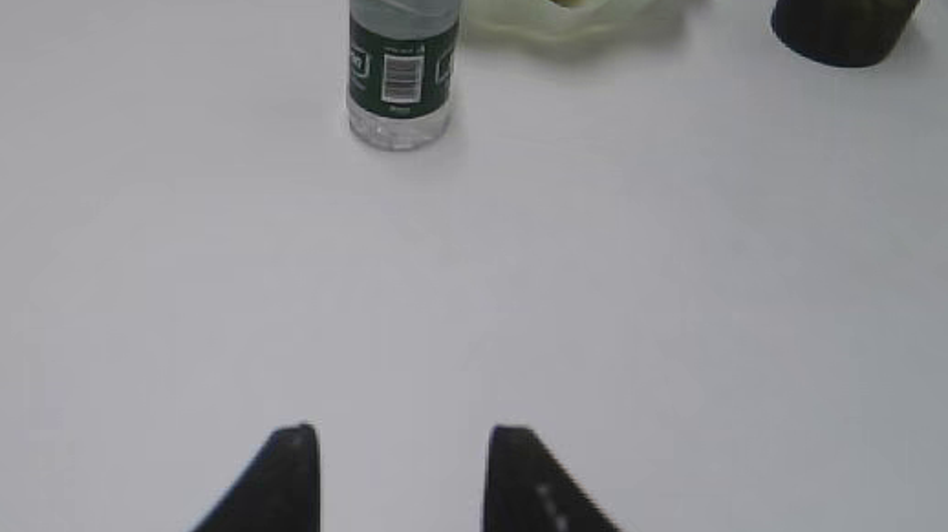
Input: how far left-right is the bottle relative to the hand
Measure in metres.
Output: Probably 0.006 meters right.
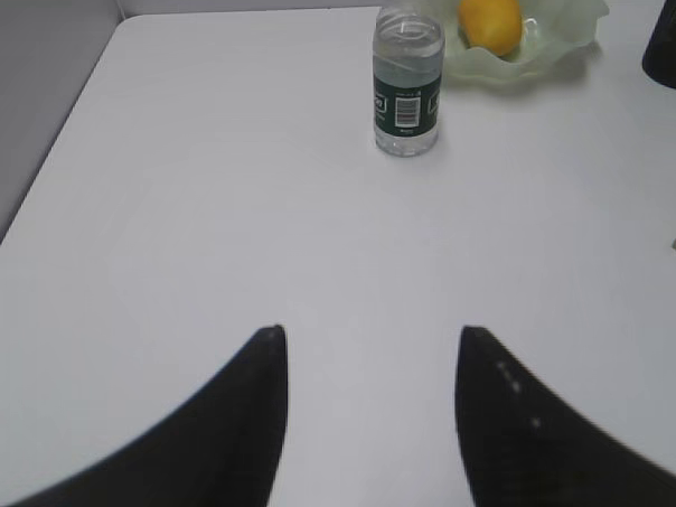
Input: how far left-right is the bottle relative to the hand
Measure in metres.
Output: Probably 0.036 meters right.
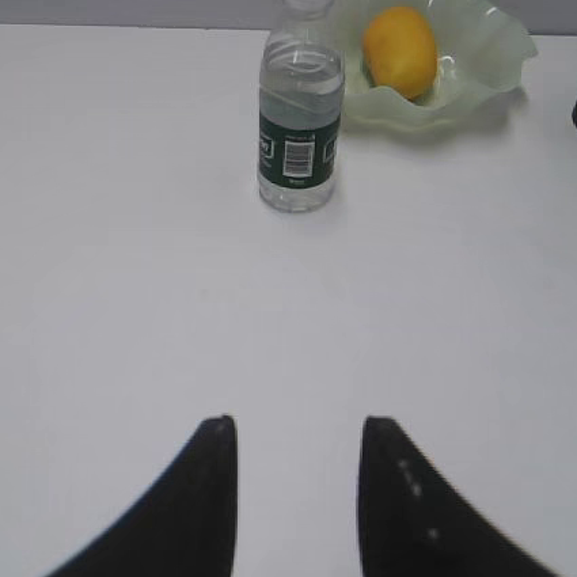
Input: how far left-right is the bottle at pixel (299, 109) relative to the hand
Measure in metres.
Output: Probably 0.007 meters right.
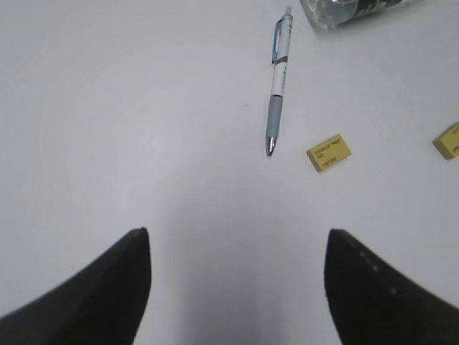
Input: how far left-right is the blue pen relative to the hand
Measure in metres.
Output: Probably 0.040 meters right.
